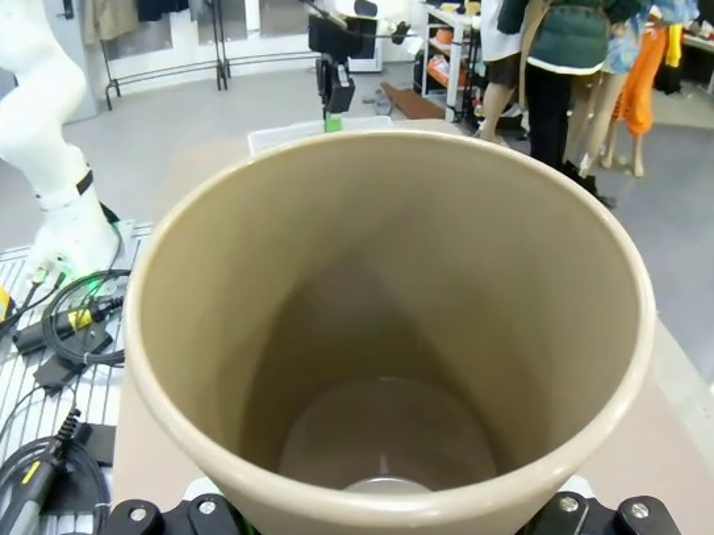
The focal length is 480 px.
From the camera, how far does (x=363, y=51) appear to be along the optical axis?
575 mm

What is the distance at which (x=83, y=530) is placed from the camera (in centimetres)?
46.7

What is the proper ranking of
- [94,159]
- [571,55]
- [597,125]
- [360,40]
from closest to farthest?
[360,40], [571,55], [597,125], [94,159]

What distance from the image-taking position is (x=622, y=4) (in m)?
1.48

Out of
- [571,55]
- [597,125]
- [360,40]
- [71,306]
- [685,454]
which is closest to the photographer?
[685,454]

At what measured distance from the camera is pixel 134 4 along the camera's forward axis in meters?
3.01

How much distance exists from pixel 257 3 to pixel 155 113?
1176 mm

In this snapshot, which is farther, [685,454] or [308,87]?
[308,87]

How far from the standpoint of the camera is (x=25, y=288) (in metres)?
0.74

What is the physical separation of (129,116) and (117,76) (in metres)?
0.58

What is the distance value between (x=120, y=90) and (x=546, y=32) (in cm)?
345.8

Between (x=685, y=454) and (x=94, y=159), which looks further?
(x=94, y=159)

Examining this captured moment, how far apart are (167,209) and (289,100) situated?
281.3 cm

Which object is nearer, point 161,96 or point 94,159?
point 94,159

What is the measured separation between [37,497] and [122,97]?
3.97 m

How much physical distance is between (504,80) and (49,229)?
2045 millimetres

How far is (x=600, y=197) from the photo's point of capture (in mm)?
2341

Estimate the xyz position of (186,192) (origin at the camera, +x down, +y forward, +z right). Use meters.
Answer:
(-0.128, 0.772, -0.291)

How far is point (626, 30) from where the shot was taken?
1647 mm

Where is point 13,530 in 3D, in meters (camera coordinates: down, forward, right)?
(0.314, 0.411, -0.430)

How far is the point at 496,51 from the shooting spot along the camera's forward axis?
2019mm

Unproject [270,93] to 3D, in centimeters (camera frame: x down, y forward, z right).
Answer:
(-131.0, 341.5, -66.4)

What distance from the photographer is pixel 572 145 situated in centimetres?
211.2
